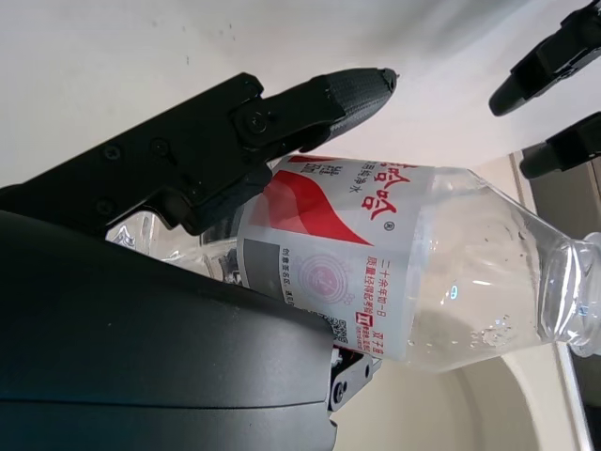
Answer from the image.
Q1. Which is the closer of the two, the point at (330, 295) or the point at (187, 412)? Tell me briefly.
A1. The point at (187, 412) is in front.

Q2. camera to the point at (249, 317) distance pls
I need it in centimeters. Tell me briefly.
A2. The depth is 7.0cm.

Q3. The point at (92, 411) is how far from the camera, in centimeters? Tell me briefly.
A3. I'd estimate 5.0cm.

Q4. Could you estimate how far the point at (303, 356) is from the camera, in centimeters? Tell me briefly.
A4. 8.2cm from the camera.

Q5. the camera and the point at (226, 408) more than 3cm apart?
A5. yes

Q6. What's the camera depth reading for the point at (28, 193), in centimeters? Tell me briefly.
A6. Depth: 6.6cm.

